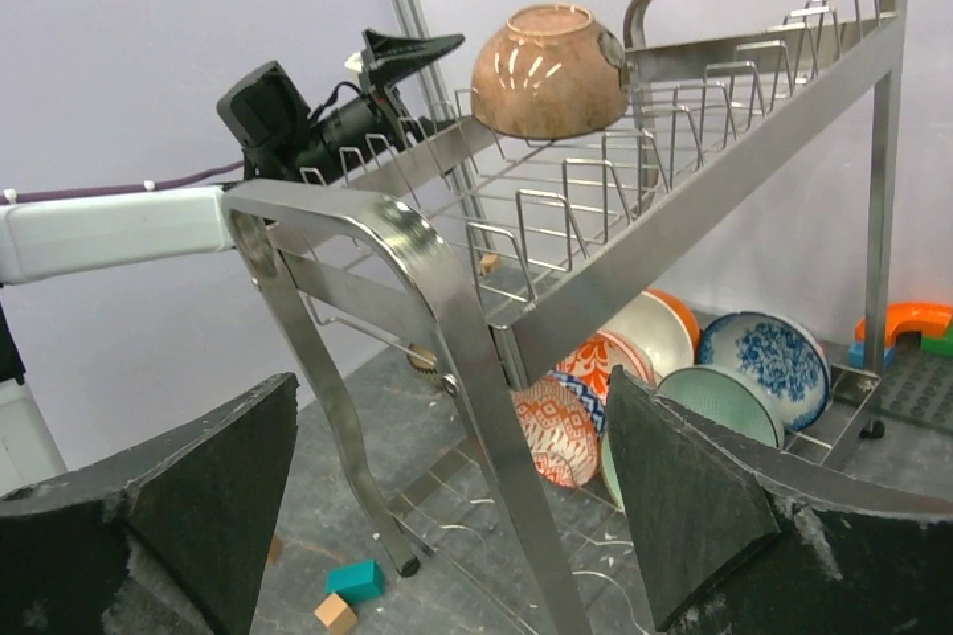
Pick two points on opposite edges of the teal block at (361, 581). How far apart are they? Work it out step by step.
True span ≈ 5.6 cm
Edges: (325, 590), (382, 576)
Span in pixels = √((382 − 325)² + (590 − 576)²) = 59 px
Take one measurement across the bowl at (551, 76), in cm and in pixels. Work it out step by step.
True span ≈ 11.6 cm
Edges: (473, 72), (628, 72)
Span in pixels = 628 − 473 = 155 px
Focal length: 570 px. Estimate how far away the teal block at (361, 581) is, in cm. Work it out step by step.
Depth = focal length × true span ÷ span in pixels = 570 × 5.6 ÷ 59 = 54.1 cm
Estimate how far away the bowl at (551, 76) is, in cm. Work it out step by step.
Depth = focal length × true span ÷ span in pixels = 570 × 11.6 ÷ 155 = 42.7 cm
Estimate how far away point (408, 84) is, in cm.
93.5
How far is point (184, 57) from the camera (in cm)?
72.6
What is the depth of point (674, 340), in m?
0.56
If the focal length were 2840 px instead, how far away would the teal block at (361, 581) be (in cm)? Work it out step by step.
Depth = focal length × true span ÷ span in pixels = 2840 × 5.6 ÷ 59 = 269.6 cm
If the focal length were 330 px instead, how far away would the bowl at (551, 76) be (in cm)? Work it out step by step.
Depth = focal length × true span ÷ span in pixels = 330 × 11.6 ÷ 155 = 24.7 cm
